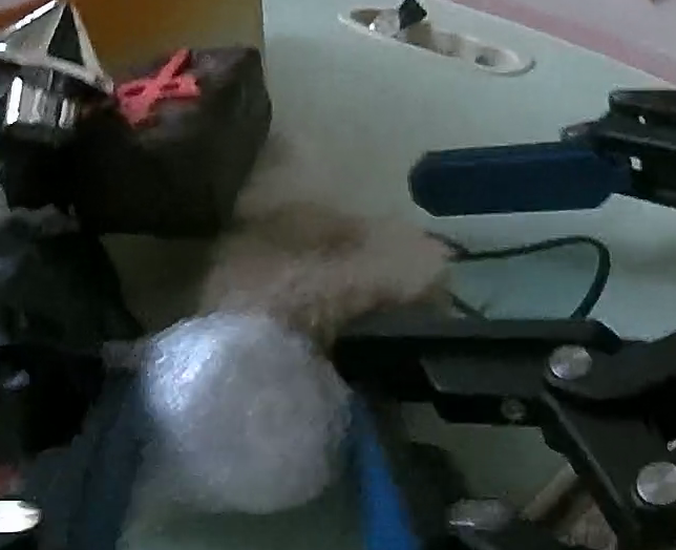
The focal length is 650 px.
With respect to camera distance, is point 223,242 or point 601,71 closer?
point 223,242

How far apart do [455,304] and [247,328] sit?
2.86 inches

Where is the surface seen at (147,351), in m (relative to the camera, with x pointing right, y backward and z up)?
(-0.034, -0.113, -0.014)

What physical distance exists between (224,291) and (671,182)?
116 millimetres

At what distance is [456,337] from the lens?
11.3 centimetres

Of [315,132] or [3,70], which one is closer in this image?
[3,70]

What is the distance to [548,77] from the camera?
0.919 feet

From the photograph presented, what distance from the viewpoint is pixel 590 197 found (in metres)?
0.168

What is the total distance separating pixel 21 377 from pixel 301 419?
0.164 feet

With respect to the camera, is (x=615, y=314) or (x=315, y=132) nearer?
(x=615, y=314)

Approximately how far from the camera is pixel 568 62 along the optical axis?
29.5 cm

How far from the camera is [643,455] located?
87 mm

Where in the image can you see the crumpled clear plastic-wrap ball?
(240, 421)

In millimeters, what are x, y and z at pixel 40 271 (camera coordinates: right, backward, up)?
(-58, -117, 0)

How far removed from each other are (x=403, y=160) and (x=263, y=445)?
141 millimetres

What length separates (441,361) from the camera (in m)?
0.114

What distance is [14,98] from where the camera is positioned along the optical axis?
11.7 centimetres

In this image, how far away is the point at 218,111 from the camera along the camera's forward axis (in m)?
0.143
